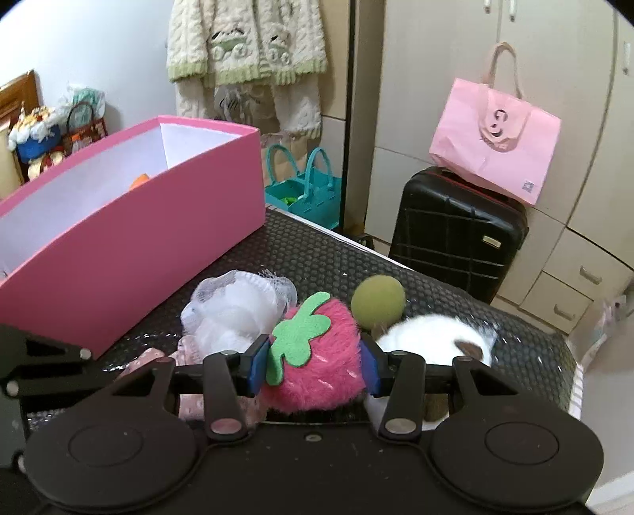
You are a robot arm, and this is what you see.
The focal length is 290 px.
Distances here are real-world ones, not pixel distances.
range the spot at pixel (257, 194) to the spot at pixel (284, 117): 979 millimetres
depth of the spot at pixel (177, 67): 638 millimetres
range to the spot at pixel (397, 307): 204 millimetres
